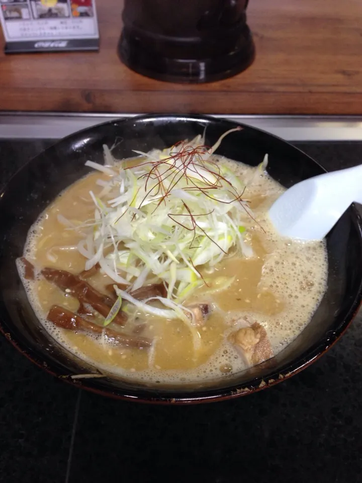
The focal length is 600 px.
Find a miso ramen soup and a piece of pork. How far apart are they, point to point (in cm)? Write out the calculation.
Miso ramen soup: at (171, 266), depth: about 33.3 cm
Piece of pork: at (253, 343), depth: about 31.1 cm
Difference across the image: about 5.8 cm
Depth difference = 33.3 - 31.1 = 2.2 cm
Total distance = sqrt(difference across the image^2 + depth difference^2) = sqrt(5.8^2 + 2.2^2) = 6.2 cm
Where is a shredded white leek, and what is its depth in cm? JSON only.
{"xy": [166, 222], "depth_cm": 34.5}
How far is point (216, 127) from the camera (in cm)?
39.8
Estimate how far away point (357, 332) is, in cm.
35.6
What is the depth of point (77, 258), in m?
0.35
